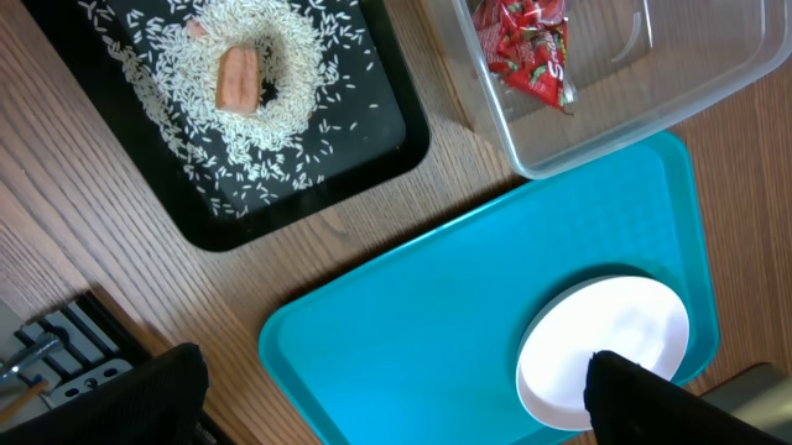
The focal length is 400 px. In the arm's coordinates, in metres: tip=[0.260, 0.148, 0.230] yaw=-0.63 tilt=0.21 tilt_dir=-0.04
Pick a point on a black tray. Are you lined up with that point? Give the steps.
Black tray: pixel (369, 160)
Where the gripper would land: (345, 166)
Offset right in the picture: about 0.019 m
Offset up in the picture: about 0.006 m
Picture right, in the arm's axes = (cos(yaw), sin(yaw)) = (cos(-0.63), sin(-0.63)) = (0.808, -0.589)
Picture up, in the arm's axes = (-sin(yaw), cos(yaw)) = (0.589, 0.808)
Move = offset right * picture right + offset up * picture up = 0.019 * (0.808, -0.589) + 0.006 * (0.589, 0.808) = (0.019, -0.006) m
Target = tip + move = (0.260, 0.148) + (0.019, -0.006) = (0.279, 0.142) m
Distance to move = sqrt(0.019^2 + (-0.006)^2) = 0.01992 m
Lined up (within 0.02 m)? 0.01992 < 0.02, so yes
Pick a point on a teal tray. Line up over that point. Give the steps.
Teal tray: pixel (389, 350)
Where the gripper would land: (345, 166)
Offset right in the picture: about 0.036 m
Offset up in the picture: about -0.177 m
Picture right, in the arm's axes = (cos(yaw), sin(yaw)) = (cos(-0.63), sin(-0.63)) = (0.808, -0.589)
Picture up, in the arm's axes = (-sin(yaw), cos(yaw)) = (0.589, 0.808)
Move = offset right * picture right + offset up * picture up = 0.036 * (0.808, -0.589) + (-0.177) * (0.589, 0.808) = (-0.075, -0.164) m
Target = tip + move = (0.260, 0.148) + (-0.075, -0.164) = (0.185, -0.016) m
Distance to move = sqrt((-0.075)^2 + (-0.164)^2) = 0.180 m
Lined up before the move (within 0.02 m)? 0.180 >= 0.02, so no
